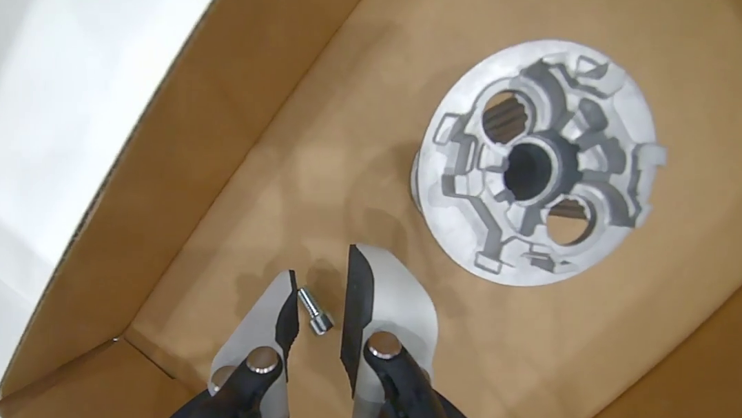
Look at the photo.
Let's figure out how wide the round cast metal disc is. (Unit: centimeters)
Around 5.8 centimeters

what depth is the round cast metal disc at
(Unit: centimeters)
Around 8.2 centimeters

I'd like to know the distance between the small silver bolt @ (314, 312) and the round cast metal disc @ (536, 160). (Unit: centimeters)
Around 10.2 centimeters

